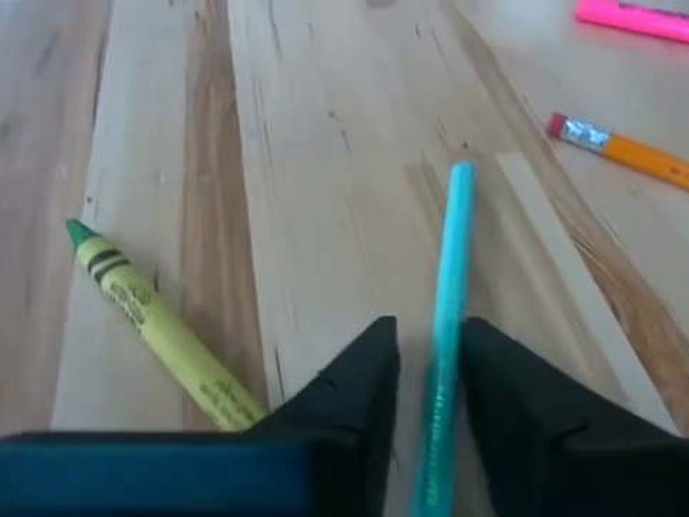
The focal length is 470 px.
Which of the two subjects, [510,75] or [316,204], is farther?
[510,75]

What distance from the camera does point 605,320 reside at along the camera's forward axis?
10.9 cm

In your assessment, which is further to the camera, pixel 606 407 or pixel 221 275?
pixel 221 275

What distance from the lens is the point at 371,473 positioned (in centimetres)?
6.5

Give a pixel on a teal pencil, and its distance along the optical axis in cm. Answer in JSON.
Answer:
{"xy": [448, 273], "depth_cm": 11.2}

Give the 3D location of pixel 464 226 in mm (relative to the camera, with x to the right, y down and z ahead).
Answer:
(32, -8, 119)

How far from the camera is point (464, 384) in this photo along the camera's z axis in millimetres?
99

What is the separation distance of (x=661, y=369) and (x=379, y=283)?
0.07 metres

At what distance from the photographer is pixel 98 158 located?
0.15 metres

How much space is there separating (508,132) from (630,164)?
0.04m

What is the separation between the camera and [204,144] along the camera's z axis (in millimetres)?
152

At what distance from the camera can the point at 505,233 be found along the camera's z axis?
0.12 m

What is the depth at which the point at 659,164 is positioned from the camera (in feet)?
0.43

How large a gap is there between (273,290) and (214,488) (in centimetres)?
8.7

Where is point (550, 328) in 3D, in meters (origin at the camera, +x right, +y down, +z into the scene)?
(0.050, 0.017, 0.109)

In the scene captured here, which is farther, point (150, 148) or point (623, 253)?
point (150, 148)

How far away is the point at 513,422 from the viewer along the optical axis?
7.0 cm

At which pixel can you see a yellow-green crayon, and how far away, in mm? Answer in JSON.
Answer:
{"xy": [157, 319], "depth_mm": 109}

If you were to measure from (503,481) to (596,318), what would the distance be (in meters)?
0.05
